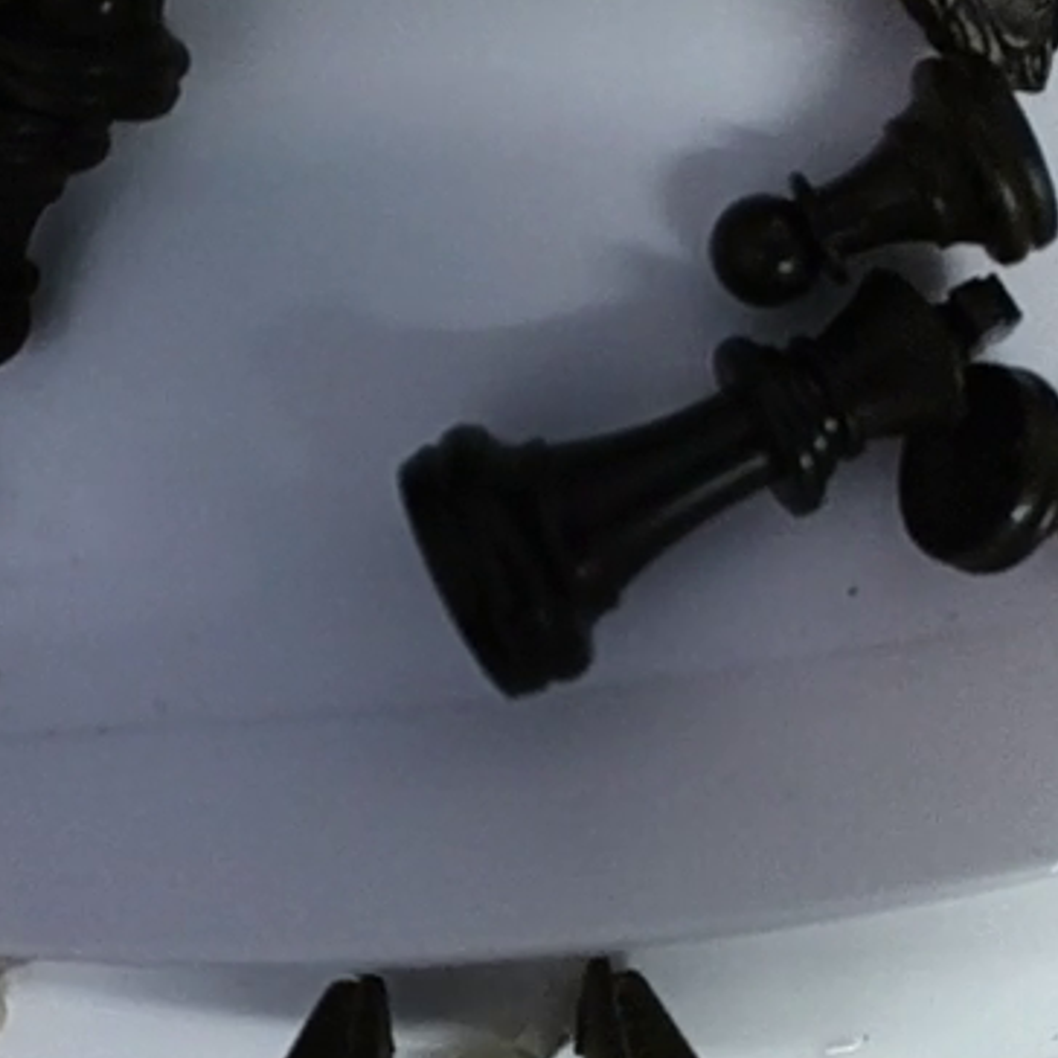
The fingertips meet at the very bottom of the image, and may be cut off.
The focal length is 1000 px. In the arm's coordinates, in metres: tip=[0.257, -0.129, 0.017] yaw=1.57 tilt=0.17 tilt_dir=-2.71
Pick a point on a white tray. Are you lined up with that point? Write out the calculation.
White tray: at (446, 164)
Spot straight below the gripper: (488, 1005)
Offset right in the image ≈ -0.002 m
Offset up in the image ≈ 0.081 m
Image right, in the arm's axes = (cos(yaw), sin(yaw)) = (cos(1.57), sin(1.57)) = (0.001, 1.000)
Image up, in the arm's axes = (-sin(yaw), cos(yaw)) = (-1.000, 0.001)
Move = offset right * image right + offset up * image up = -0.002 * (0.001, 1.000) + 0.081 * (-1.000, 0.001) = (-0.081, -0.002) m
Target = tip + move = (0.257, -0.129) + (-0.081, -0.002) = (0.176, -0.131) m
Distance to move = sqrt((-0.081)^2 + (-0.002)^2) = 0.081 m
Lined up (within 0.02 m)? 0.081 >= 0.02, so no
